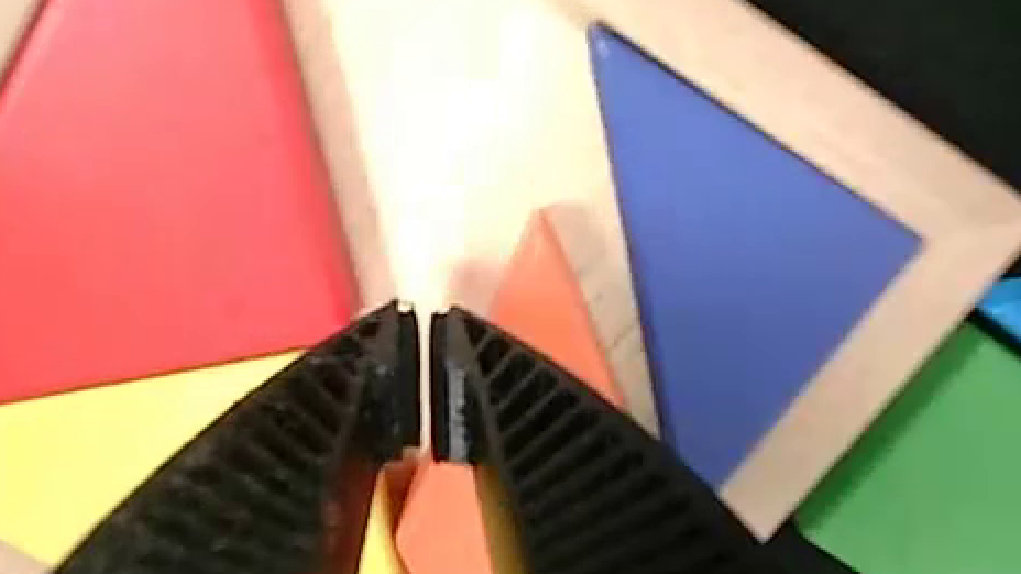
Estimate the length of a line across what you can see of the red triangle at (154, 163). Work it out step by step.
Physical span ≈ 4.7 cm
Edges: (2, 85), (349, 263)
Apparent span = √((349 − 2)² + (263 − 85)²) = 390 px
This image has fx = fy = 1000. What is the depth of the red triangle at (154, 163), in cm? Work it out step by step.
Distance = focal length × physical span / apparent span = 1000 × 4.7 / 390 = 12.1 cm
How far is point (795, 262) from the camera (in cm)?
12.6
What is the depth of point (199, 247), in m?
0.127
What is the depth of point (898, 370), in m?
0.131
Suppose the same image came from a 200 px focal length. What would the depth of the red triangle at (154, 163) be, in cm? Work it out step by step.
Distance = focal length × physical span / apparent span = 200 × 4.7 / 390 = 2.4 cm
